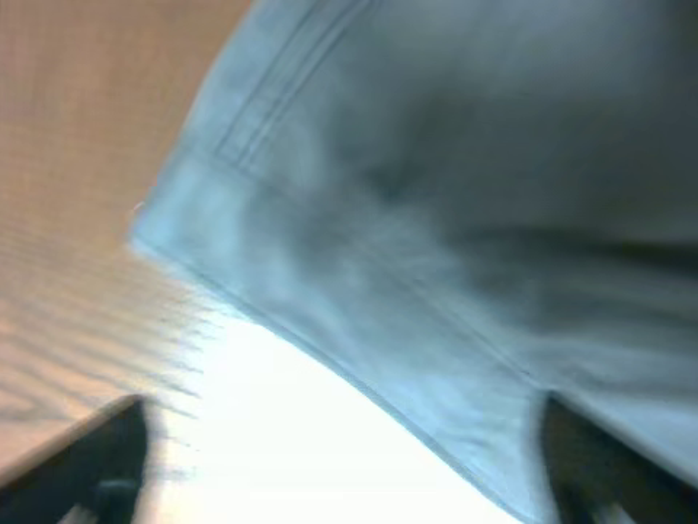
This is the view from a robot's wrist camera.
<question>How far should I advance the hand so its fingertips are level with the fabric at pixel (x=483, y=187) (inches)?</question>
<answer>2.0</answer>
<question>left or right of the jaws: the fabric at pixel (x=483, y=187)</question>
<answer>right</answer>
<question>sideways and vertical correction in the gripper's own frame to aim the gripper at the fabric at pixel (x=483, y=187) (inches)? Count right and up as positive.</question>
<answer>[1.5, 1.4]</answer>
